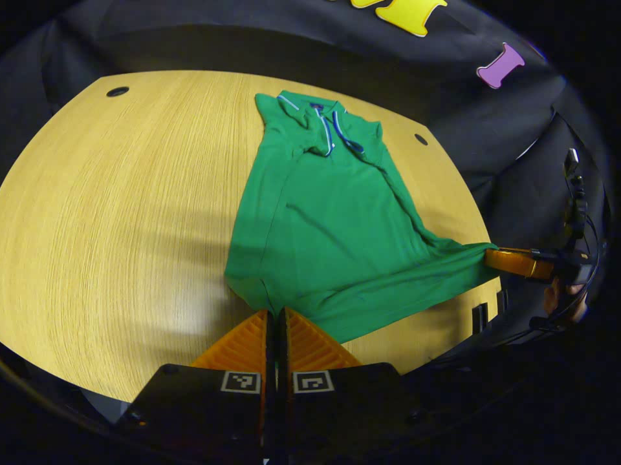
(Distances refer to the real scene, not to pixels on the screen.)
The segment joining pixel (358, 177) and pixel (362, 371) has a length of 11.9 in.
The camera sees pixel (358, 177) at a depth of 12.4 in.
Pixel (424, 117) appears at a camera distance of 19.5 in.
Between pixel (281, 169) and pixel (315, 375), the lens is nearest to pixel (315, 375).
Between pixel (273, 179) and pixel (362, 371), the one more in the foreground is pixel (362, 371).
